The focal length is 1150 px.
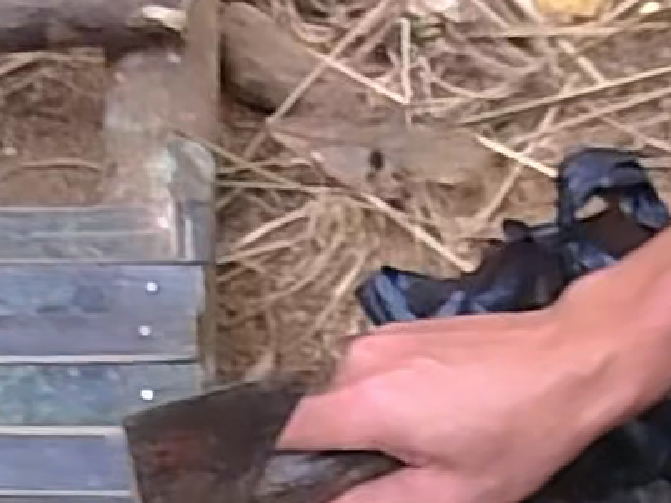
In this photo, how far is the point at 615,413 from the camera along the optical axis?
439 millimetres

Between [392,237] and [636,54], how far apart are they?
9.25 inches

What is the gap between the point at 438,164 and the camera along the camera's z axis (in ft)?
2.358

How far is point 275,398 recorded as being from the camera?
1.289 ft

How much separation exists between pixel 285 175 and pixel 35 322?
8.83 inches

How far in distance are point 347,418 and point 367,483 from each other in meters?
0.034

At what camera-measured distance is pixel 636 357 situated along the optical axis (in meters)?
0.433

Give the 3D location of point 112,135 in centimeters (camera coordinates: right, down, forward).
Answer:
(-12.8, -6.6, 65.4)

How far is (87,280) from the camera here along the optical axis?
586 millimetres

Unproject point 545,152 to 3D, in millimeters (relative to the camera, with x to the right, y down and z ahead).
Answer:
(134, -64, 791)

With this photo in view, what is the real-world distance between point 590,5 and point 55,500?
1.745 ft

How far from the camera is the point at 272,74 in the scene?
763 millimetres

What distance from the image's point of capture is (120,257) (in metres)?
0.593

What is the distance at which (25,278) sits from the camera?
58.3 centimetres

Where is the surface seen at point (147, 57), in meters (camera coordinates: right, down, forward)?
(-0.109, -0.111, 0.662)

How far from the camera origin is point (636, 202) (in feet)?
1.910
